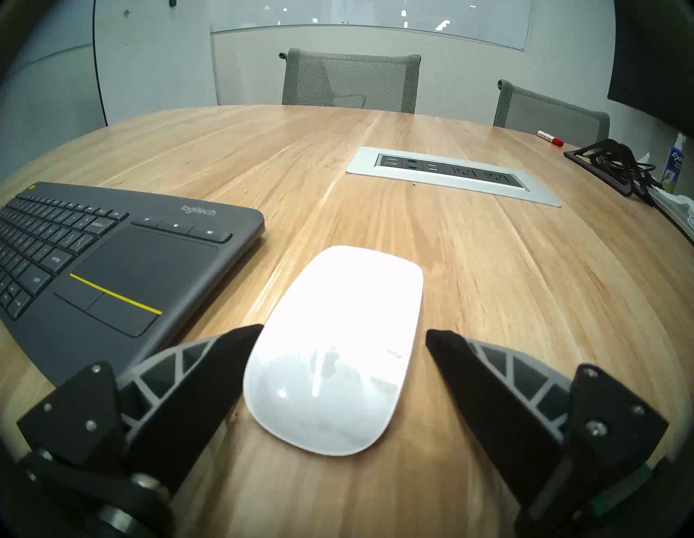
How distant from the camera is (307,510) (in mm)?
67

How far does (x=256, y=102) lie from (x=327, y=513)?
305.8 cm

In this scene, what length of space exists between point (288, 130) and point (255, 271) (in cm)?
40.1

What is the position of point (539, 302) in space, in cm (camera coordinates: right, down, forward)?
(11.6, 2.3, 14.3)

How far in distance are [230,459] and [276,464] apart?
0.016 m

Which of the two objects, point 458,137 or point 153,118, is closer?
point 458,137

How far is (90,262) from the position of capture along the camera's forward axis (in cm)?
12.7

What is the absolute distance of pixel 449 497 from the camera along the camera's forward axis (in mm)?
70

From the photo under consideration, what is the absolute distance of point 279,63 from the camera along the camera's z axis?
222.4 cm

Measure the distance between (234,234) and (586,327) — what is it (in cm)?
20.9

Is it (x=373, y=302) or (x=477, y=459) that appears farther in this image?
(x=373, y=302)

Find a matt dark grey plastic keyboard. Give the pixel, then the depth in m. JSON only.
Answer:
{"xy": [113, 255], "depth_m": 0.131}

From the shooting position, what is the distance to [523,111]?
29.69 inches

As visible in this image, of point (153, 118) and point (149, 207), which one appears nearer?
point (149, 207)

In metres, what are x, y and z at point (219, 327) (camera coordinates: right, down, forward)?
(-0.058, 0.031, 0.120)

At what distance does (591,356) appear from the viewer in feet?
0.365

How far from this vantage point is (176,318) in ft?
0.351

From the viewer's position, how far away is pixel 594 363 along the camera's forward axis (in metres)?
0.108
